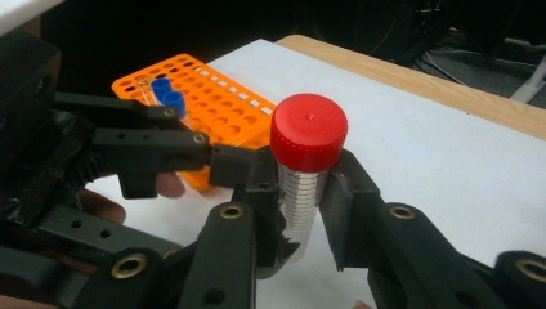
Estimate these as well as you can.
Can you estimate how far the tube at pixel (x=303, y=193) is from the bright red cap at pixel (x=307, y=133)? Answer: Measured point to point, the bright red cap at pixel (x=307, y=133) and the tube at pixel (x=303, y=193) are 0.9 in apart.
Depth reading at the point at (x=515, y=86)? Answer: The distance between the lens and the point at (x=515, y=86) is 54.1 in.
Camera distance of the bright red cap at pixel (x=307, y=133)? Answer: In camera coordinates, the bright red cap at pixel (x=307, y=133) has a depth of 3.0 in.
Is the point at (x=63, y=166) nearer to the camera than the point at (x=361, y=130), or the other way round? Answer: Of the point at (x=361, y=130) and the point at (x=63, y=166), the one in front from the camera's view is the point at (x=63, y=166).
